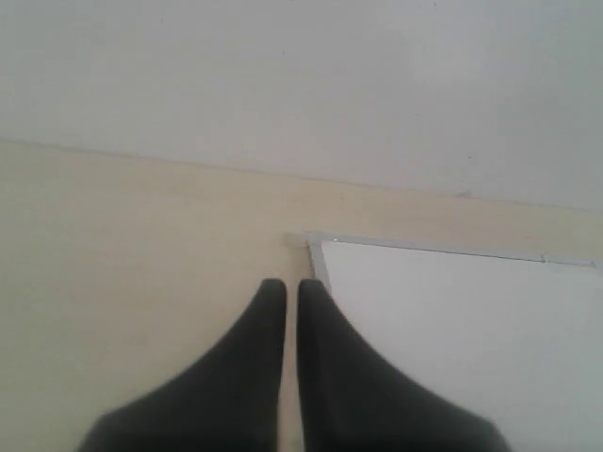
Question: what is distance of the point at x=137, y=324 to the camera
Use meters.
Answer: 0.392

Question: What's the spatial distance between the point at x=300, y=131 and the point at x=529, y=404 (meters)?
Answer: 0.421

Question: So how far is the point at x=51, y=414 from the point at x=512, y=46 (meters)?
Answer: 0.632

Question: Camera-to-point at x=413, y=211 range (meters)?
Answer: 0.659

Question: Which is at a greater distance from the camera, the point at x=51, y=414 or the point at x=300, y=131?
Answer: point at x=300, y=131

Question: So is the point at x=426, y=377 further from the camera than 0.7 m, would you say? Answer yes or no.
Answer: no

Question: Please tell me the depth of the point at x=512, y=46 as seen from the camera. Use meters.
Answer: 0.606

